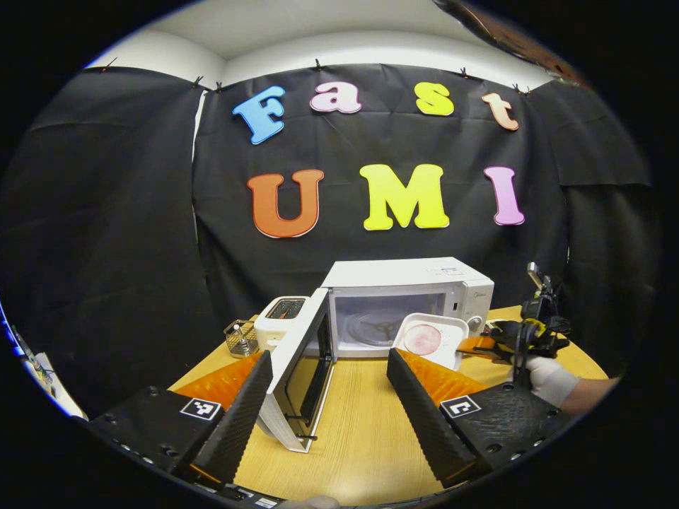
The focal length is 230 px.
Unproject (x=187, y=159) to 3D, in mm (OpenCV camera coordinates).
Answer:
(-662, -477, 740)

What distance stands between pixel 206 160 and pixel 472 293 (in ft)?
3.67

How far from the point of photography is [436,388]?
9.0cm

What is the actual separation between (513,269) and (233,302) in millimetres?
1261

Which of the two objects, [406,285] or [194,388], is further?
[406,285]

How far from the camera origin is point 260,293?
87.3cm

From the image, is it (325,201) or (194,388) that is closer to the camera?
(194,388)

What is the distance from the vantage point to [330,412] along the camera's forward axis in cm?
35.7

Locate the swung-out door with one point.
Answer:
(301, 368)

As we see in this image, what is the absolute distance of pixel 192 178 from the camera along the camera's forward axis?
0.78 m

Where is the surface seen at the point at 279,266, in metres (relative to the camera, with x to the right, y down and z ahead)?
(-0.234, 0.055, 0.863)

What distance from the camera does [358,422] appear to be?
32.3cm

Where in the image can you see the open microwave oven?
[407,296]

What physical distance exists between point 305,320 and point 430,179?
800mm

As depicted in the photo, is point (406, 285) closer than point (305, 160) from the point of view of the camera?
Yes

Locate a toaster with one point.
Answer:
(282, 322)

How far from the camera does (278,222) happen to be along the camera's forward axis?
2.781 ft

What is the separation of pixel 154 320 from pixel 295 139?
1.01 m

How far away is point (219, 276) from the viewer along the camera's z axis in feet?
2.84

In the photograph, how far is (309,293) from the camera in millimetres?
874
